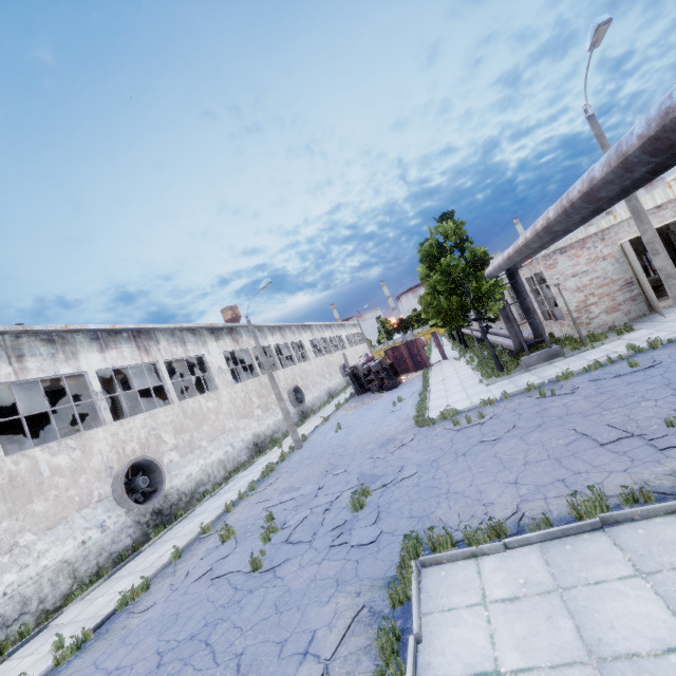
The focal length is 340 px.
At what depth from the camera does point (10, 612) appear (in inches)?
400

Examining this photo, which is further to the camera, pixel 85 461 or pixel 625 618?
pixel 85 461

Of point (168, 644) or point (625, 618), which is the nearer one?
point (625, 618)

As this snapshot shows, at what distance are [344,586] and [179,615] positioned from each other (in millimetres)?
4446

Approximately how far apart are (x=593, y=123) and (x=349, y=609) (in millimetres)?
16343

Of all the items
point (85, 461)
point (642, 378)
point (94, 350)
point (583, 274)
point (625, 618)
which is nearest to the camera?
point (625, 618)

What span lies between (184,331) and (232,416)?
6.59m

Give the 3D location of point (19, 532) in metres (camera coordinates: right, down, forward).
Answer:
(-10.43, 6.38, 11.07)

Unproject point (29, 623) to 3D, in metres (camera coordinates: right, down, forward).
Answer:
(-9.54, 8.82, 10.44)

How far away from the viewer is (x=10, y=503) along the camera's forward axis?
36.6 ft

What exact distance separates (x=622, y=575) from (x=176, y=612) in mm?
9072

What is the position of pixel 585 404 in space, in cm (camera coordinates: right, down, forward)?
(735, 196, 1002)

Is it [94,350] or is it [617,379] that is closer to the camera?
[617,379]

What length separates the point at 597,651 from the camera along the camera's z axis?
3.69 m

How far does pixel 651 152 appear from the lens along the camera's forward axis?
14.2 ft

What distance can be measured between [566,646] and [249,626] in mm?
5398

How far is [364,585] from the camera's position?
625cm

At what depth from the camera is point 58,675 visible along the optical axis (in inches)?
296

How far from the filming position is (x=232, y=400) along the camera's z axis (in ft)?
78.3

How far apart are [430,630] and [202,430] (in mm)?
18038

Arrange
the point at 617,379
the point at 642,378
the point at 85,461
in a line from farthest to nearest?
the point at 85,461
the point at 617,379
the point at 642,378

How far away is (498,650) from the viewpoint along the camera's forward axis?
4.13 meters

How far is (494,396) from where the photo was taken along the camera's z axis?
1455 cm
